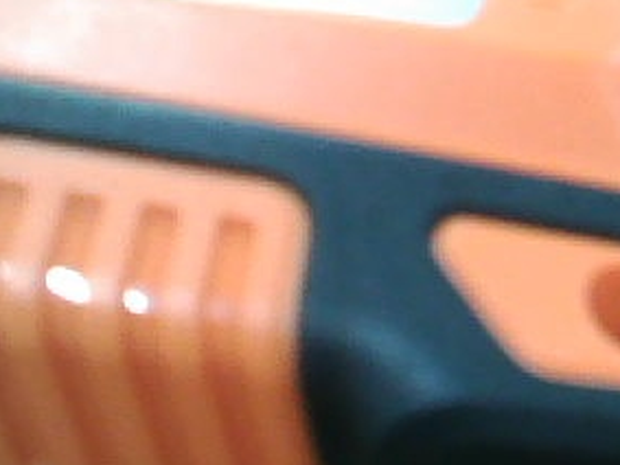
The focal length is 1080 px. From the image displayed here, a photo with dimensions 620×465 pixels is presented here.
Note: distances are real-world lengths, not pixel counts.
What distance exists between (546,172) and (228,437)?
3.3cm

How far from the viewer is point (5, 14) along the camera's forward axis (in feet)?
0.235

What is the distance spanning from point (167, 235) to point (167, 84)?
0.010 m

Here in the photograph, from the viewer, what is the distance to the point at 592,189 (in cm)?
6.4

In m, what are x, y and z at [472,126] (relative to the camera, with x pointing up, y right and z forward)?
(0.007, 0.010, 0.067)

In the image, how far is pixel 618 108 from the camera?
6.8 cm

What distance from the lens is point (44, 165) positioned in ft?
0.215

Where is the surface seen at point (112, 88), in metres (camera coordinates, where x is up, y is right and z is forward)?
(0.009, -0.012, 0.068)

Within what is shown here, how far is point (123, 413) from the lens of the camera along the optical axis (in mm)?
65

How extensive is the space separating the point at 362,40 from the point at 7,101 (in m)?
0.022

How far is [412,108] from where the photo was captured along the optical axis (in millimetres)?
68

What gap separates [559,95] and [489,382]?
0.071 ft

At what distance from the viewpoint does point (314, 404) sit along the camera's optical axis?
82mm

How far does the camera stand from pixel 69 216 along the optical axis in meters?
0.064

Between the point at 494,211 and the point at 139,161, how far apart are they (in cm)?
2.1

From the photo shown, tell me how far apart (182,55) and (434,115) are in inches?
0.65

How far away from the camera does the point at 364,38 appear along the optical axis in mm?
72

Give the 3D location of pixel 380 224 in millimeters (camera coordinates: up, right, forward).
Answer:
(0, 4, 63)
